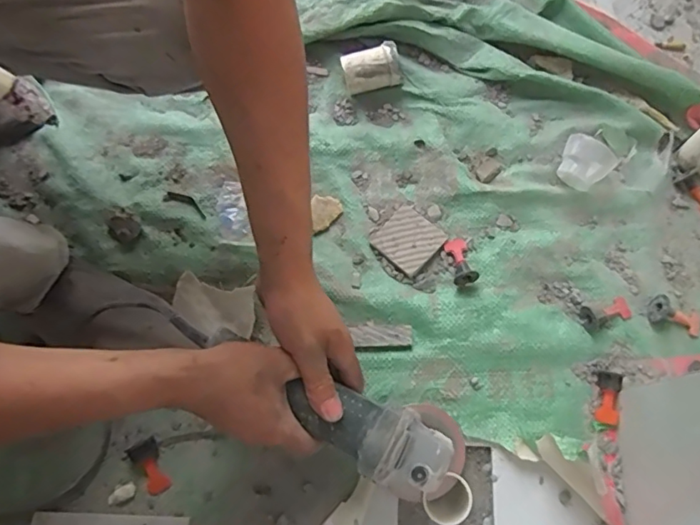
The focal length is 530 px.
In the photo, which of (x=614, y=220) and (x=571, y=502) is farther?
(x=614, y=220)

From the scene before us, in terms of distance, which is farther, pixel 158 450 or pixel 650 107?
pixel 650 107

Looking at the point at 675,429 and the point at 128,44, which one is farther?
the point at 675,429

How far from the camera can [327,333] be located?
19.31 inches

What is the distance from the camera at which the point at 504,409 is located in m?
0.578

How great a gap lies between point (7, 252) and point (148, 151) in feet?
0.970

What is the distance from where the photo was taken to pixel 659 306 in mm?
586

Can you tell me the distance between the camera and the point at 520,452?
21.58 inches

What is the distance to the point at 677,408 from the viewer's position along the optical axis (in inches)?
20.64

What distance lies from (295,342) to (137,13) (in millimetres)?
304

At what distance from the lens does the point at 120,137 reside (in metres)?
0.747

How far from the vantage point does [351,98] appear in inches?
28.58

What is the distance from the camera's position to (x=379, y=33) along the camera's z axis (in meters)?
0.741

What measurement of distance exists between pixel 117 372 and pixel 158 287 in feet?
0.785

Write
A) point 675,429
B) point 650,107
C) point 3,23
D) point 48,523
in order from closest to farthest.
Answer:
point 3,23, point 675,429, point 48,523, point 650,107

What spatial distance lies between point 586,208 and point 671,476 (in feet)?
1.032

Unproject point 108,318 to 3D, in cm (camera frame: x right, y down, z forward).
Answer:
(-26.2, 6.1, 60.3)

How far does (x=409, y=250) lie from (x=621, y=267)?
26.0cm

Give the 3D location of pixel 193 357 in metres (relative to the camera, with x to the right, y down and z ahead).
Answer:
(-0.129, 0.079, 0.452)

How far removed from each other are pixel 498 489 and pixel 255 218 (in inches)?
15.03

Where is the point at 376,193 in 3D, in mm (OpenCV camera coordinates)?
(35, -89, 678)

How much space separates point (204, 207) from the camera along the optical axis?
69.0 centimetres

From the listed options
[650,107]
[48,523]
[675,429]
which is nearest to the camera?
[675,429]
